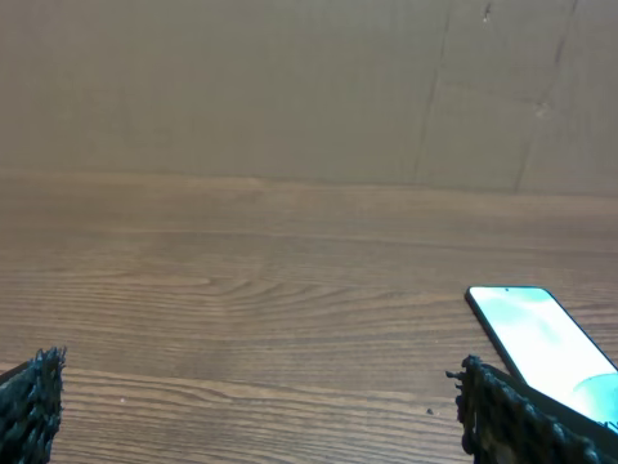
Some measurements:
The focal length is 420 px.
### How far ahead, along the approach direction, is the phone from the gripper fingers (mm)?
About 169 mm.

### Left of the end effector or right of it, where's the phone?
Looks like right.

